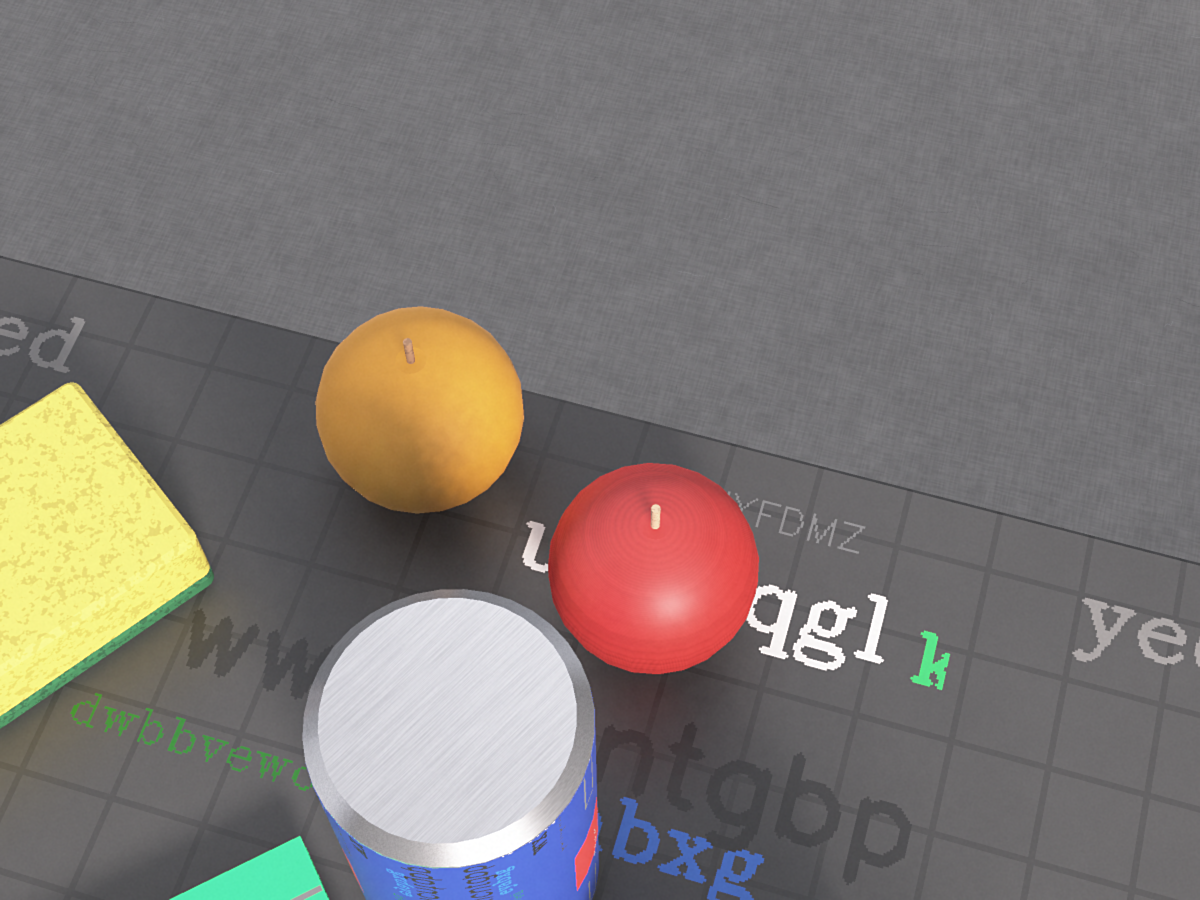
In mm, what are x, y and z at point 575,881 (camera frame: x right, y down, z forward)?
(-6, 109, 456)

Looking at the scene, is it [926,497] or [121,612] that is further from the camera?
[926,497]

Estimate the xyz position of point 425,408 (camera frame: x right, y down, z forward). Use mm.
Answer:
(-50, -12, 519)

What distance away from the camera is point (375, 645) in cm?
41.2

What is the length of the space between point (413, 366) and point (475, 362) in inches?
0.73

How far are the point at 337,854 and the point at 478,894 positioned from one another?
11.1cm

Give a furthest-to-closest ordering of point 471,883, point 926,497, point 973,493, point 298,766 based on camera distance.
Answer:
point 973,493, point 926,497, point 298,766, point 471,883

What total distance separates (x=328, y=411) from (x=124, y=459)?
6.5 cm

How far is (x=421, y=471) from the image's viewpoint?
52.4cm

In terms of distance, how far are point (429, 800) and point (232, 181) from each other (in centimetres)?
126.7

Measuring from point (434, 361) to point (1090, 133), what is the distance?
1214 millimetres

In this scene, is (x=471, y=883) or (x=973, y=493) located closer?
(x=471, y=883)

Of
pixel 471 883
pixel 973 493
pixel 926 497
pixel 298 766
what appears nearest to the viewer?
pixel 471 883

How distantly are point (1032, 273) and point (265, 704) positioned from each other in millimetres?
1128

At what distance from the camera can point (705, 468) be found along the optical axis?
1.875 ft

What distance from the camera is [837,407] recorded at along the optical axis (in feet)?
4.839

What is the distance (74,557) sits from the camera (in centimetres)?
52.5

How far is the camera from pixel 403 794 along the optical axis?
1.297ft

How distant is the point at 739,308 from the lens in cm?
152.1

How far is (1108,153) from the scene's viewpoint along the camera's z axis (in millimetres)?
1596

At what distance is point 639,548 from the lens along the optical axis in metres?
0.497

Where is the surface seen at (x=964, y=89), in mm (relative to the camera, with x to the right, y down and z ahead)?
(330, -326, 1632)
